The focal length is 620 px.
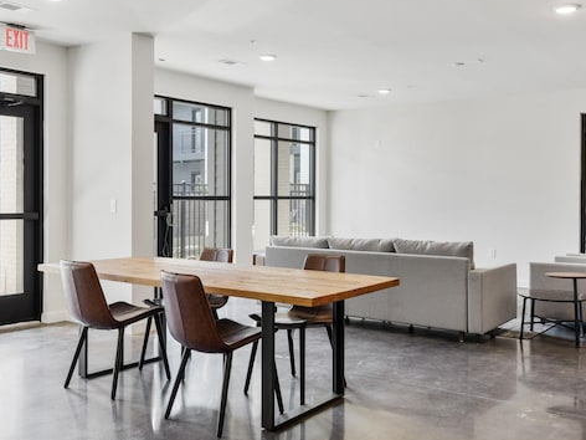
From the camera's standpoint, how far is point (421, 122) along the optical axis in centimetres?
966

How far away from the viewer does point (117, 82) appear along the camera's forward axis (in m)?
5.84

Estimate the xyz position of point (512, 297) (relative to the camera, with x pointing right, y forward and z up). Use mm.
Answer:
(2028, 5723, -717)

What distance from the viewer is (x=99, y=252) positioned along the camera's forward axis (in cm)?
602

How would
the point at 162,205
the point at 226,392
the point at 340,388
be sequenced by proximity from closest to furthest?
the point at 226,392
the point at 340,388
the point at 162,205

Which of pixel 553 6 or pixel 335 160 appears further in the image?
pixel 335 160

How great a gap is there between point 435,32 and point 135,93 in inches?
110

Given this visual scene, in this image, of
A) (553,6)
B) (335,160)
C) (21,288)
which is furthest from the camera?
(335,160)

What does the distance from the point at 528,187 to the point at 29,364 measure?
6.81 meters

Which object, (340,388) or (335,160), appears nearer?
(340,388)

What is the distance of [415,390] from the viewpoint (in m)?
3.99

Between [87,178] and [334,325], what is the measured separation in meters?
3.37

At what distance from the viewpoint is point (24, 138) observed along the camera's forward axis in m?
6.06

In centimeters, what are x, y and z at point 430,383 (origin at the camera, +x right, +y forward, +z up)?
(92, 415, -109)

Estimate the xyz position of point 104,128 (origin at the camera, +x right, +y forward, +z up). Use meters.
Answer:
(-1.78, 5.93, 0.87)

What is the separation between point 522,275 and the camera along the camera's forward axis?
8.71 metres

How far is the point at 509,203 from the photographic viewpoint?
29.1ft

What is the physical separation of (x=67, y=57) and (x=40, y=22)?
870 millimetres

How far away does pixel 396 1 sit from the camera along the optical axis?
4.69 meters

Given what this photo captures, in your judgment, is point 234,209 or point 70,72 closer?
point 70,72

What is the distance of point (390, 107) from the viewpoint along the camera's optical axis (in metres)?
9.97

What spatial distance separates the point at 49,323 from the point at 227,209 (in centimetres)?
296

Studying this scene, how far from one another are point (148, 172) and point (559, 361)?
3.87 meters
